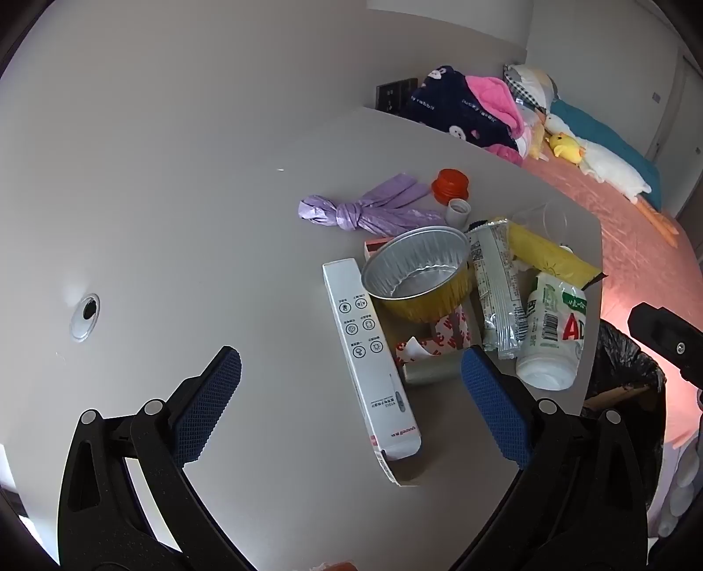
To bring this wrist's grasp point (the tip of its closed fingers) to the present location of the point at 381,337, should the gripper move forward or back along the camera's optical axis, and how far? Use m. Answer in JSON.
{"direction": "forward", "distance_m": 0.043}

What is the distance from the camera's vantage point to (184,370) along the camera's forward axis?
0.599 ft

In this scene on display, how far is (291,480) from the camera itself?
142 millimetres

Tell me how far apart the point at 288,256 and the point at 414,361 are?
149mm

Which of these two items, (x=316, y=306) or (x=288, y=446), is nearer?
(x=288, y=446)

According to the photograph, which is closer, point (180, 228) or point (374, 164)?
point (180, 228)

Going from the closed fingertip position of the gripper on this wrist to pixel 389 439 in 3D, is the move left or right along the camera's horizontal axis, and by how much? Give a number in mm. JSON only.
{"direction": "right", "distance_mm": 22}

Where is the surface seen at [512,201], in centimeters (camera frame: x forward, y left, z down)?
(30.1, -21.2, -10.1)

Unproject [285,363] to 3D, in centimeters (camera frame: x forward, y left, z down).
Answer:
(19.1, 5.0, 6.3)

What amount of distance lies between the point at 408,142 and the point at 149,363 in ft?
1.45

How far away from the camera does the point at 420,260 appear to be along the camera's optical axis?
21.1cm

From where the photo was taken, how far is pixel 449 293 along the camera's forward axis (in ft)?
0.54

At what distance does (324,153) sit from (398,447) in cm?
36.1

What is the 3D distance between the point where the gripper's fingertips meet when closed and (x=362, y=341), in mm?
43

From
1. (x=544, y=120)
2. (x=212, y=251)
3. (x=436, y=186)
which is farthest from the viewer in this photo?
(x=544, y=120)

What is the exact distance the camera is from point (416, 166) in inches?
13.20

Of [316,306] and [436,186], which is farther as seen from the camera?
[436,186]

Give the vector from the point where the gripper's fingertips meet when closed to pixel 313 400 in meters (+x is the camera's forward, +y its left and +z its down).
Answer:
(0.046, 0.027, 0.051)

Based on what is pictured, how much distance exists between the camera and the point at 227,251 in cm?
25.3

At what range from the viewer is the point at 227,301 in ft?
0.72

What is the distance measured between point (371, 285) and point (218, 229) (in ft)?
0.61

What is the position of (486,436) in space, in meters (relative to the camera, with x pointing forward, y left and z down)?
(0.155, -0.099, 0.116)

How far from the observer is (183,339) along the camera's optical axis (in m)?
0.20

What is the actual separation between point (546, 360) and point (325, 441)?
0.542ft

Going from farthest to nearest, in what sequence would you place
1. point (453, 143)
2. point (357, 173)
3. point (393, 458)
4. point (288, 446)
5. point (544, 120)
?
1. point (544, 120)
2. point (453, 143)
3. point (357, 173)
4. point (288, 446)
5. point (393, 458)

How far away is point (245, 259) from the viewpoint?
24.6 centimetres

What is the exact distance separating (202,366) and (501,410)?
0.21m
